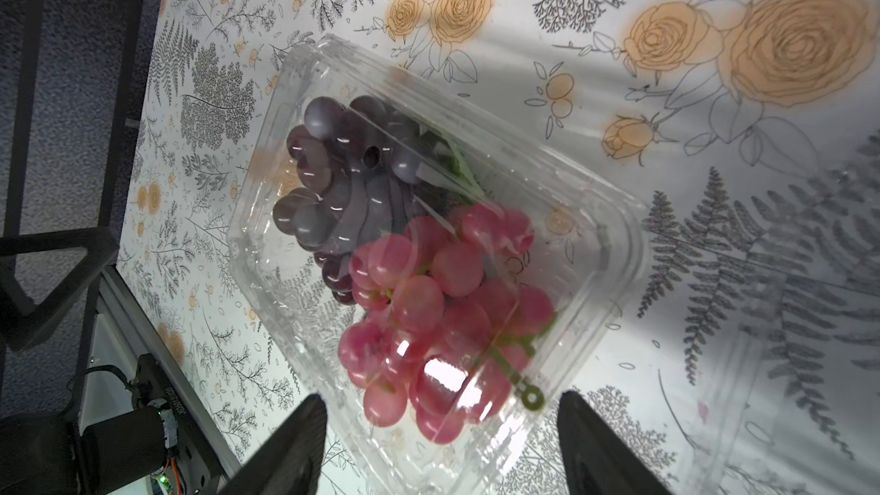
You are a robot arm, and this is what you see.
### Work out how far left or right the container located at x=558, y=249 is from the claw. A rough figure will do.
Roughly 2 in right.

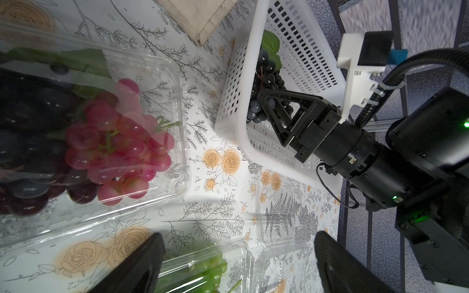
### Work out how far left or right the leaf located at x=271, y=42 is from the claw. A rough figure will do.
Roughly 2 in right.

